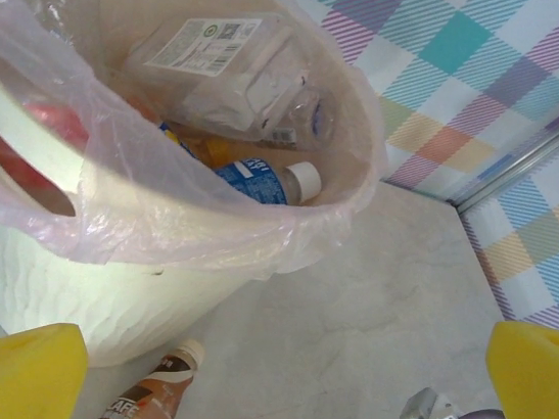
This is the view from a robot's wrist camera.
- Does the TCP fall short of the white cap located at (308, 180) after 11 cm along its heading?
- Yes
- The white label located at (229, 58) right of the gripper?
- No
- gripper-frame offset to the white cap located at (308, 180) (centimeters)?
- 1.9 cm to the right, then 5.5 cm down, then 21.3 cm forward
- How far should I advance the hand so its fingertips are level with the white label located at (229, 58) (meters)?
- Approx. 0.215 m
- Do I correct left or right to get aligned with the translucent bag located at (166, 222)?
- Left
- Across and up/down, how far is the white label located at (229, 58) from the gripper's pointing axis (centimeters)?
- 3.6 cm to the left, then 3.5 cm up
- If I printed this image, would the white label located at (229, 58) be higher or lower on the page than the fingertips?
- Higher
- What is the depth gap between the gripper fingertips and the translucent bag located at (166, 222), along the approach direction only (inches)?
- Approx. 2.8 in
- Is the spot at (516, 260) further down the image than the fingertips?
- No
